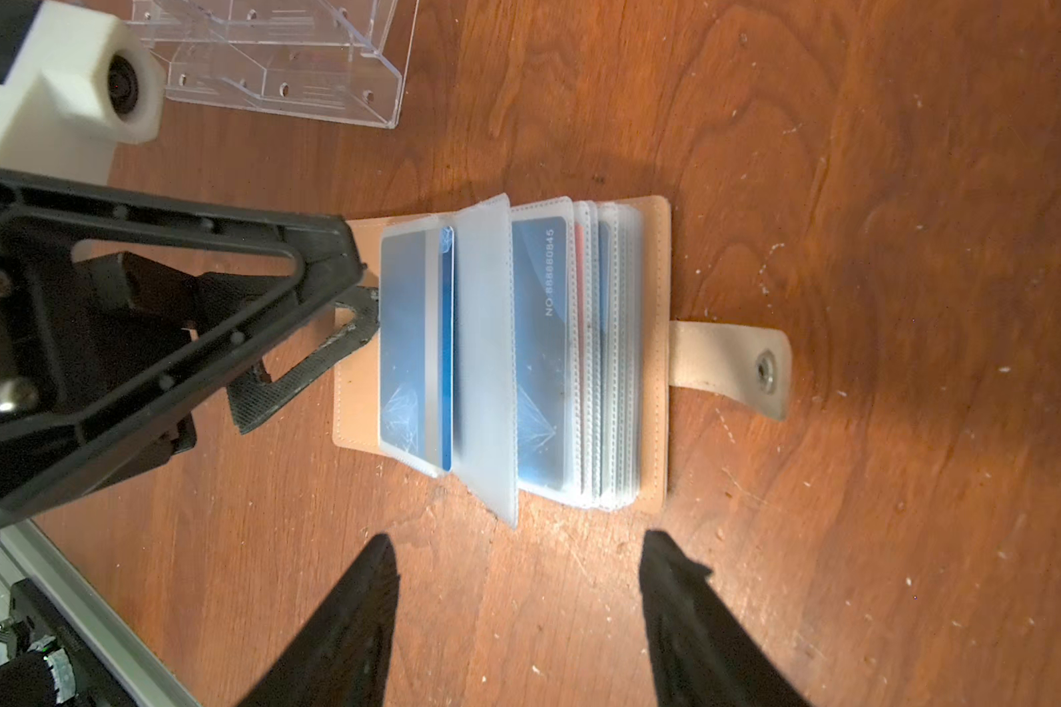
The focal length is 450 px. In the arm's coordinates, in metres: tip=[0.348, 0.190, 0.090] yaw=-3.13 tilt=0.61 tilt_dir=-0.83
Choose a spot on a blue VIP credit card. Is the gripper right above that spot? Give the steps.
Blue VIP credit card: at (541, 257)
Where the gripper would land: (598, 467)
Offset right in the picture ≈ -0.018 m
Offset up in the picture ≈ 0.064 m
Picture right, in the arm's axes = (cos(yaw), sin(yaw)) = (cos(-3.13), sin(-3.13)) = (-1.000, -0.012)
Picture up, in the arm's axes = (-sin(yaw), cos(yaw)) = (0.012, -1.000)
Move = offset right · picture right + offset up · picture up = -0.018 · (-1.000, -0.012) + 0.064 · (0.012, -1.000) = (0.019, -0.064) m
Goal = tip + move = (0.348, 0.190) + (0.019, -0.064) = (0.367, 0.126) m
Length of the move = √(0.019² + (-0.064)²) = 0.067 m
Lined up (within 0.02 m)? 0.067 ≥ 0.02, so no
